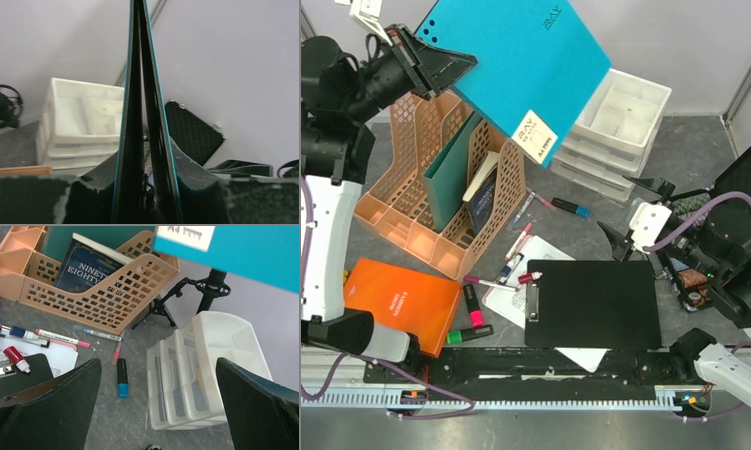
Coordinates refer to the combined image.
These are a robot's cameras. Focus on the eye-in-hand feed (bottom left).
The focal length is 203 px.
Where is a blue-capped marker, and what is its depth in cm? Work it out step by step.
Pixel: (122, 377)
Endpoints: (121, 358), (123, 397)
Size in pixels = sqrt((123 - 121)^2 + (397 - 358)^2) = 39 px
Physical size ≈ 10.5 cm
Depth = focal length * physical size / size in pixels = 203 * 10.5 / 39 = 54.7 cm
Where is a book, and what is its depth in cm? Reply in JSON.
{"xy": [85, 268], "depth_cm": 40.6}
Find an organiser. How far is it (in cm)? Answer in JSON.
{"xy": [98, 295], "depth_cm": 45.5}
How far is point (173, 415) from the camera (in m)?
0.477
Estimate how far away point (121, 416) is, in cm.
48.4
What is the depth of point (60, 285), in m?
0.434
